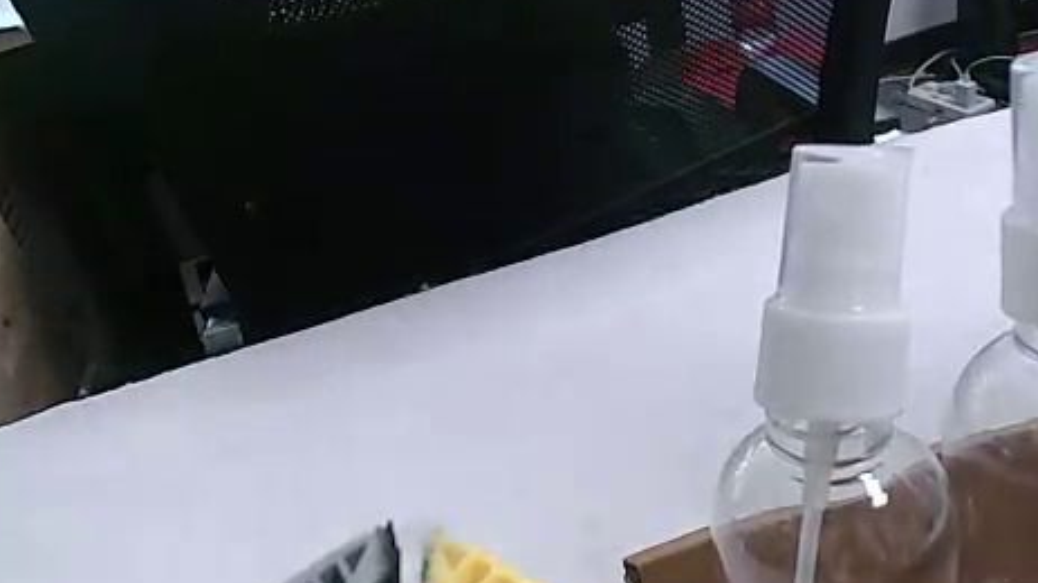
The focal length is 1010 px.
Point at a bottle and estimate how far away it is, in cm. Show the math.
Location: (832, 503)
Edge pixels: (716, 510), (948, 486)
Apparent size = √((948 - 716)² + (510 - 486)²) = 233 px
Actual size ≈ 4.1 cm
Distance from the camera = focal length × actual size / apparent size = 1010 × 4.1 / 233 = 17.8 cm
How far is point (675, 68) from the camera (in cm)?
63.7
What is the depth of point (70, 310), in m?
1.539
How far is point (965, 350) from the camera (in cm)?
35.2
